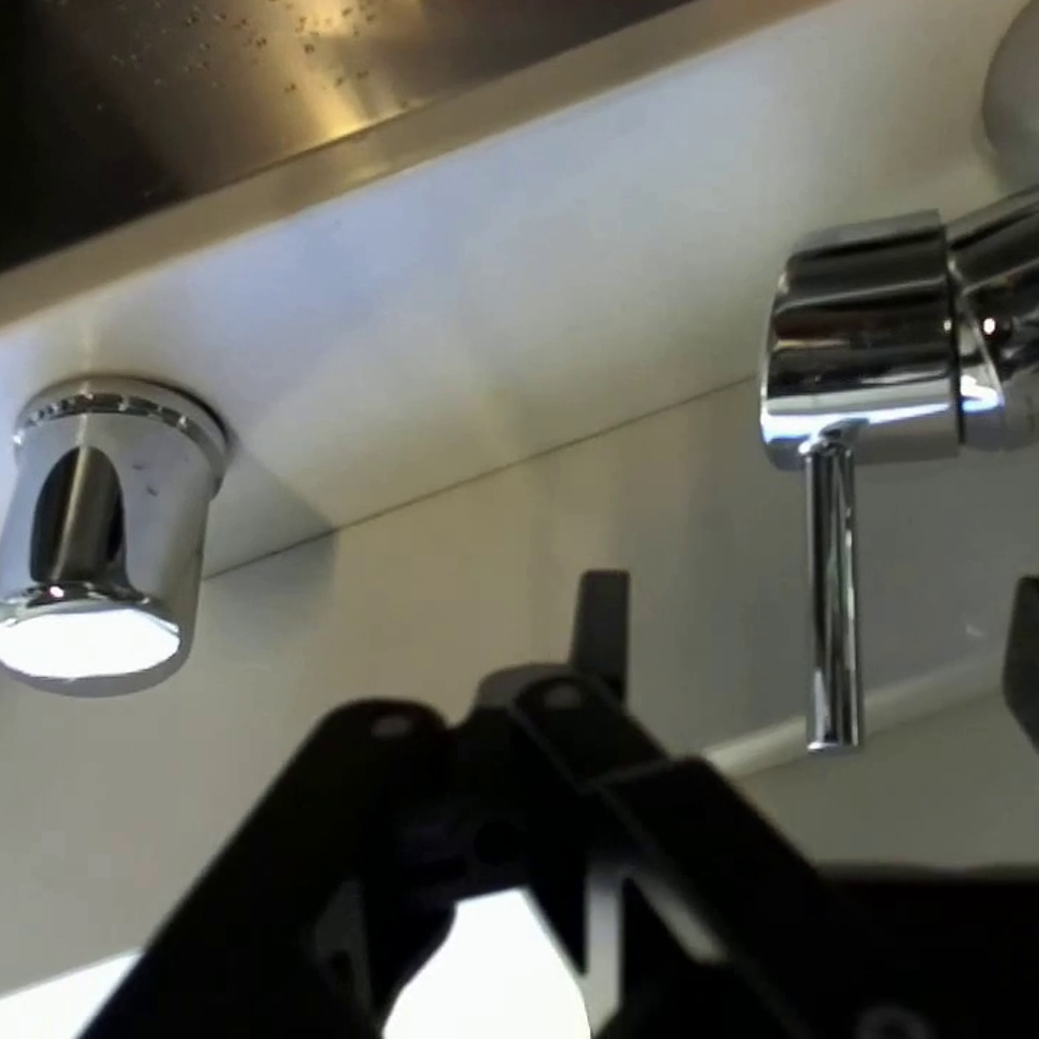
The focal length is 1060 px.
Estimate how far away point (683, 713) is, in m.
0.244
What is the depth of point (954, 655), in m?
0.236
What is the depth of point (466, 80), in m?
0.228
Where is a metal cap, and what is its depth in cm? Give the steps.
Position in the image: (121, 445)
Edge pixels: (72, 695), (134, 380)
Apparent size = √((134 - 72)² + (695 - 380)²) = 321 px
Actual size ≈ 7.2 cm
Distance from the camera = focal length · actual size / apparent size = 1060 · 7.2 / 321 = 23.8 cm
